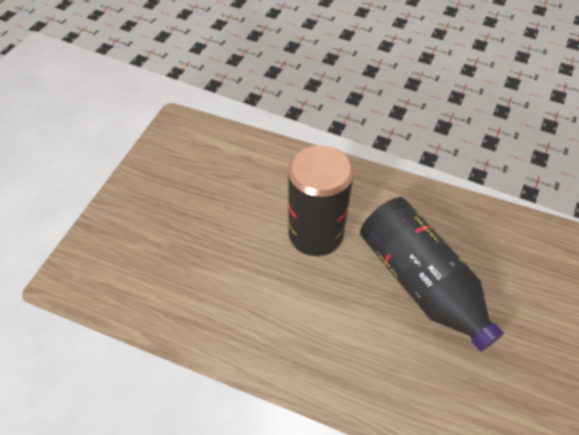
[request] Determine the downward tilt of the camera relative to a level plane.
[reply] 55°
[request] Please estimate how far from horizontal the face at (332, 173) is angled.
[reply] 0°
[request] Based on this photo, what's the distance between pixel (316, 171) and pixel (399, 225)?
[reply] 11 centimeters
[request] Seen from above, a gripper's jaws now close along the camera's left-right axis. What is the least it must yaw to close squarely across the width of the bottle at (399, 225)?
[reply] 32°
